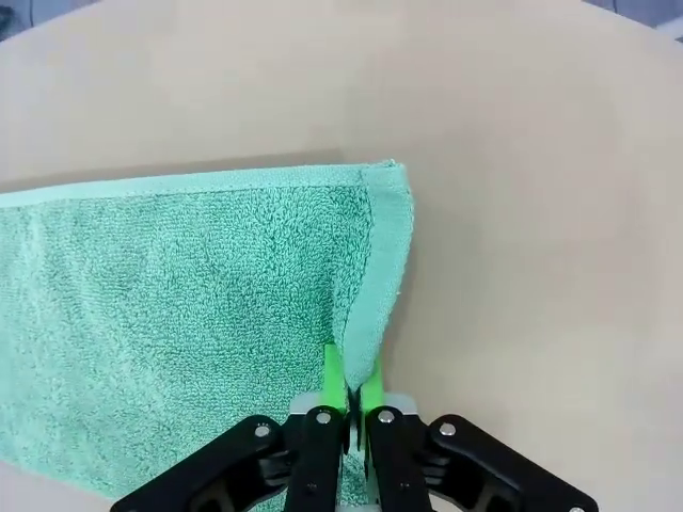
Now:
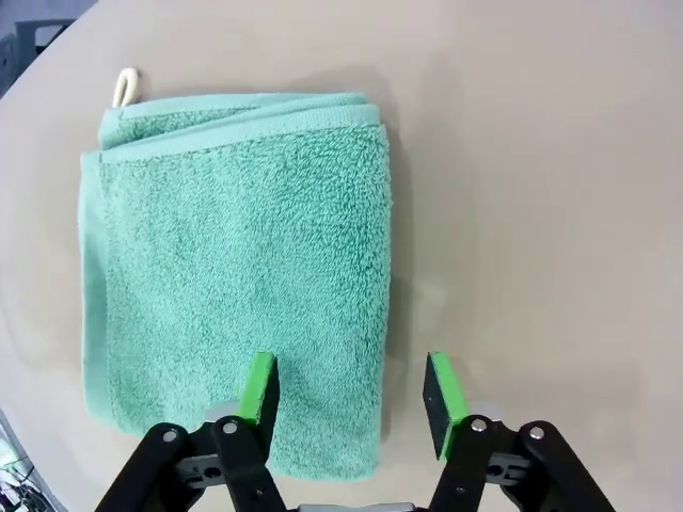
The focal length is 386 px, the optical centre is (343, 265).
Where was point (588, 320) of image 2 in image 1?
hidden
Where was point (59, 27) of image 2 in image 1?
out of view
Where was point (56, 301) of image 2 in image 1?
out of view
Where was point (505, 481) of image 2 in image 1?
on the gripper
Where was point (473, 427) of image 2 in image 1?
on the gripper
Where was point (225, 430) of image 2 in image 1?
on the gripper
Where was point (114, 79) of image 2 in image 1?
out of view
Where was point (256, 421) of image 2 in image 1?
on the gripper
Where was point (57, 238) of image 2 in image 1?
out of view
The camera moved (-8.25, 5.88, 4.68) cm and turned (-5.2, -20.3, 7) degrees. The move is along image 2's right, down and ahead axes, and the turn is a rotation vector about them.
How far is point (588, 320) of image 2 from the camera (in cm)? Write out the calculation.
Match in image 1: hidden, so can't triangulate
Depth ≈ 14.0 cm
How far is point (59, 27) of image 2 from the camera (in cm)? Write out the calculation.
Match in image 1: out of view, so can't triangulate
Depth ≈ 101.9 cm
